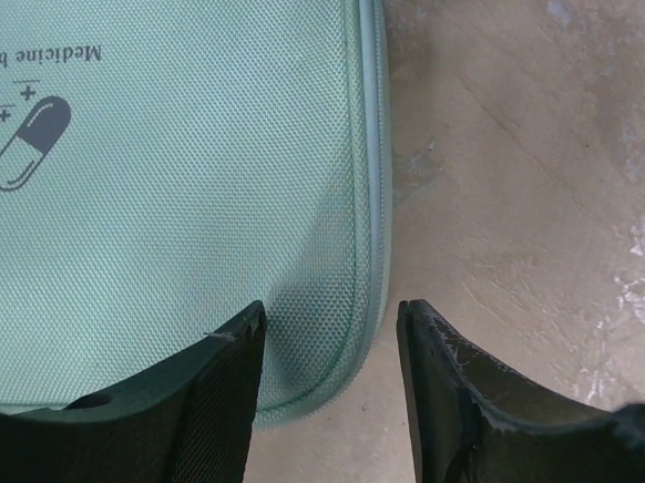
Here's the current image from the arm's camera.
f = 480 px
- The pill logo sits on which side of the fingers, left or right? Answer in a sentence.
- The answer is left.
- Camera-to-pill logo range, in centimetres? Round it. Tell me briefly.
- Roughly 18cm.
